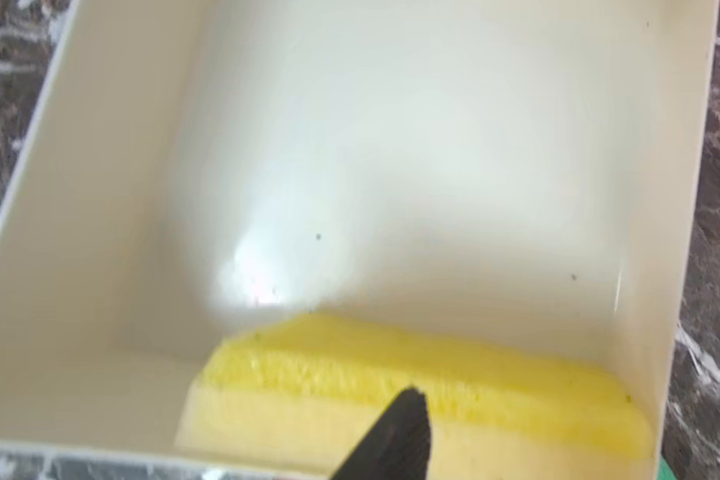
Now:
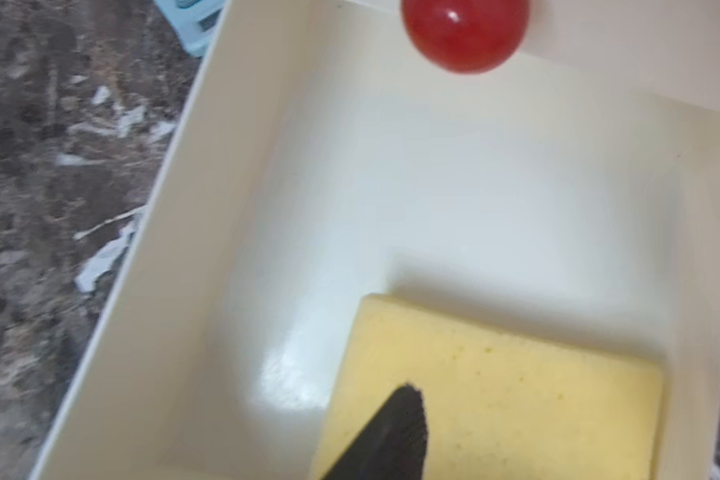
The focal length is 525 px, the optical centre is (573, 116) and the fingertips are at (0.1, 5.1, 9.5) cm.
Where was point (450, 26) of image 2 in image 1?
out of view
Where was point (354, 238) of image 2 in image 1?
[305, 126]
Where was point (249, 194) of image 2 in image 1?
[184, 74]
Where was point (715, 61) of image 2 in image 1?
out of view
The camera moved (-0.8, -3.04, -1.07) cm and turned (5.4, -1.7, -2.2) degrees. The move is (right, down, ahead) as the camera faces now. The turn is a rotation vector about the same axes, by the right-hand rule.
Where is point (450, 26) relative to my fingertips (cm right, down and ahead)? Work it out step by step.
Same point in image 1: out of view, so can't triangulate
Estimated depth: about 11.8 cm
Right of the camera = (x - centre x) * depth / focal length = (450 - 573) * 11.8 / 525 = -2.8 cm
Down from the camera = (y - centre y) * depth / focal length = (26 - 116) * 11.8 / 525 = -2.0 cm
Offset = (right, down, depth) - fingertips = (-2.8, -2.0, 11.8) - (0.1, 5.1, 9.5) = (-2.9, -7.1, 2.3) cm
Would closing now pinch that exact spot? no
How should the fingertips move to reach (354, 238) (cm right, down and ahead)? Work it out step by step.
Same point in image 1: (305, 126)
Lens distortion: small, but non-square pixels can throw off triangulation
Estimated depth: about 21.6 cm
Right of the camera: about -9.0 cm
Down from the camera: about 4.7 cm
Offset = (right, down, depth) - fingertips = (-9.0, 4.7, 21.6) - (0.1, 5.1, 9.5) = (-9.1, -0.4, 12.1) cm
Would closing now pinch that exact spot? no
